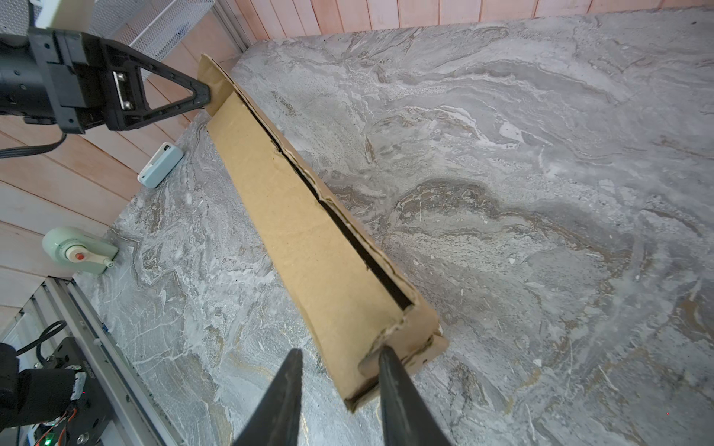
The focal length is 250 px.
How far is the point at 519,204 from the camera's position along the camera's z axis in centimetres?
27.8

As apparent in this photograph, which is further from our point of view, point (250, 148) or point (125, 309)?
point (125, 309)

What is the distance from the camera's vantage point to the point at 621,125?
27.7cm

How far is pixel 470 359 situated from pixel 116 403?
1.517ft

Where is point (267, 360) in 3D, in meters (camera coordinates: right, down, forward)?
(-0.085, 0.161, 0.300)

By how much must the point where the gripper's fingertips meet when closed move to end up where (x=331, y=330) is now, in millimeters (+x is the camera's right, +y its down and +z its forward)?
(-3, 4, 35)

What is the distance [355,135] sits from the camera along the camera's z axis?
1.353ft

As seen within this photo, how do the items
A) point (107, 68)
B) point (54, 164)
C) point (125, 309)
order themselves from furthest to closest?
point (54, 164) → point (125, 309) → point (107, 68)

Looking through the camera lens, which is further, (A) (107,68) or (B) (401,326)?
(A) (107,68)

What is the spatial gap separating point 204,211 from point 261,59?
0.422 meters

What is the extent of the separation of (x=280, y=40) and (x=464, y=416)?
2.607 ft

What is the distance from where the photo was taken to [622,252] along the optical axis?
22.9 cm

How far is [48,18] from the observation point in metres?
0.195

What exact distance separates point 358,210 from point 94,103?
278 mm

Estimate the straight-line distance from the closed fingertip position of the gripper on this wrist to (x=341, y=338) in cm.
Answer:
3.2

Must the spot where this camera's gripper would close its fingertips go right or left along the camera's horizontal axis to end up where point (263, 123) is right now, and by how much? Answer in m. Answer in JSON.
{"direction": "left", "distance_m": 0.062}

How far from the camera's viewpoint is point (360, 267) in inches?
5.21

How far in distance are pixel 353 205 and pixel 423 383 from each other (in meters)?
0.210

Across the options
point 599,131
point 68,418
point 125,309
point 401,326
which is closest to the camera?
point 401,326

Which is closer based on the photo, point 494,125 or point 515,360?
point 515,360

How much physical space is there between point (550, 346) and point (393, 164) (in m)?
0.251

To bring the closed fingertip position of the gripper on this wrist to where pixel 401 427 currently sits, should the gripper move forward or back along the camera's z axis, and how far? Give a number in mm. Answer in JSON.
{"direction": "back", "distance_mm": 32}

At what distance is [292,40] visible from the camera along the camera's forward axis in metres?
0.639

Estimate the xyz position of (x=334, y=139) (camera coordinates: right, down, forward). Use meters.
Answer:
(-0.009, -0.126, 0.427)

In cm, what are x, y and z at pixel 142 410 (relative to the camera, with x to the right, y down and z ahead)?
(-27.0, 24.9, 34.5)

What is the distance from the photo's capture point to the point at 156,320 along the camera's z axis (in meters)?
0.389

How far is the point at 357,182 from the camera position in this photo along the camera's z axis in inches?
14.51
